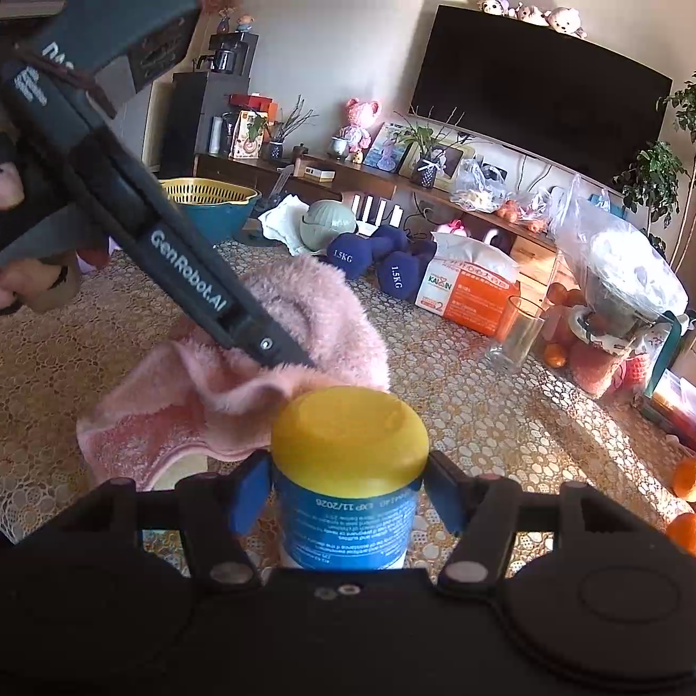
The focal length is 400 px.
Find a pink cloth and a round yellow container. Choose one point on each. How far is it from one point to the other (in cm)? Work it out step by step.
Pink cloth: pixel (187, 383), depth ≈ 16.6 cm
Round yellow container: pixel (351, 450), depth ≈ 11.6 cm
Offset in the image plane ≈ 7.4 cm
Depth offset = 16.6 − 11.6 = 5.0 cm
Distance = √(offset in the image plane² + depth offset²) = √(7.4² + 5.0²) = 8.9 cm
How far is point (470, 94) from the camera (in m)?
1.55
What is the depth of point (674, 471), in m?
0.34
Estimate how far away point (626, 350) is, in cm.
41.1
